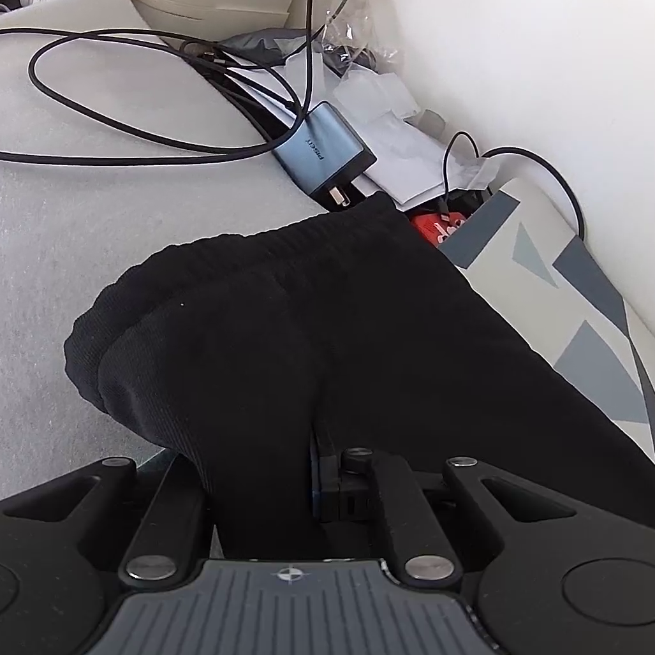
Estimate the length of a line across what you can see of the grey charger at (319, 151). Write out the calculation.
Real size ≈ 5.6 cm
Edges: (299, 127), (348, 184)
Apparent size = √((348 - 299)² + (184 - 127)²) = 75 px
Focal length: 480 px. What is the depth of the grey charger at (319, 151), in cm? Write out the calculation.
Distance = focal length · real size / apparent size = 480 · 5.6 / 75 = 35.8 cm
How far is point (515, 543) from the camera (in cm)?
6.1
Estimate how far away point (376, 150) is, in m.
0.386
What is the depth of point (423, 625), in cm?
4.7
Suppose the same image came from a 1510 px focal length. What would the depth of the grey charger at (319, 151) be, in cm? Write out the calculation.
Distance = focal length · real size / apparent size = 1510 · 5.6 / 75 = 112.7 cm
